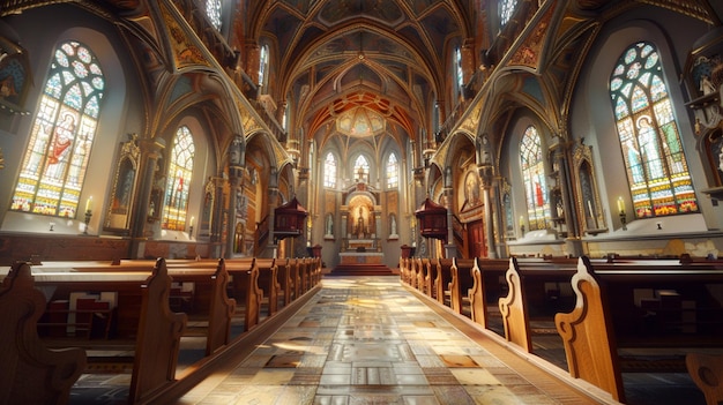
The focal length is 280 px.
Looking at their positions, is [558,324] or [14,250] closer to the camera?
[558,324]

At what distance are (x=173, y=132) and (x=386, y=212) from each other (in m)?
16.4

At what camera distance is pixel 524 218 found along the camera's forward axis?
33.8 ft

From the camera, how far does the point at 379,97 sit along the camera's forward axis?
20.8 meters

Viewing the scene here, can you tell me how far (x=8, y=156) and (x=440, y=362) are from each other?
8.02m

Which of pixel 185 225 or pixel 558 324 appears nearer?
pixel 558 324

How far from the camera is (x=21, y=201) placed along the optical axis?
224 inches

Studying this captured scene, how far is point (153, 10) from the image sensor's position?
617 cm

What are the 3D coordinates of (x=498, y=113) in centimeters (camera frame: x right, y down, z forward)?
(497, -323, 1031)

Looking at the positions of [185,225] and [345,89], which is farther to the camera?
[345,89]

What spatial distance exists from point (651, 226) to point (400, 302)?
19.2ft

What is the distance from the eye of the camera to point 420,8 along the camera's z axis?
14.8m

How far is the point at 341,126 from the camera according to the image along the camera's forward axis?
24.1 m

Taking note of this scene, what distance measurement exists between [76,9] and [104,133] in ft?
9.09

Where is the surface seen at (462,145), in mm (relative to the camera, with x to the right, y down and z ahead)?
(4771, -2672, 13398)

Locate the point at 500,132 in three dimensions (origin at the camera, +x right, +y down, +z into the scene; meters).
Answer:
(5.61, -2.84, 11.44)

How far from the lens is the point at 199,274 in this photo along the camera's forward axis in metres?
2.78

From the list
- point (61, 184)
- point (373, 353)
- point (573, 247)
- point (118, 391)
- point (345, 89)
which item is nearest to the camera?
point (118, 391)

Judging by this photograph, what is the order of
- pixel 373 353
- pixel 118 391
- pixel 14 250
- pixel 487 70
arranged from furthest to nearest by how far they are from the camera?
pixel 487 70, pixel 14 250, pixel 373 353, pixel 118 391

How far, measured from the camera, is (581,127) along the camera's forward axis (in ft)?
26.2

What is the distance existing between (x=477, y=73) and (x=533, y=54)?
365cm

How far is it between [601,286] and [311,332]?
10.3ft

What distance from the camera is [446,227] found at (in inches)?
524
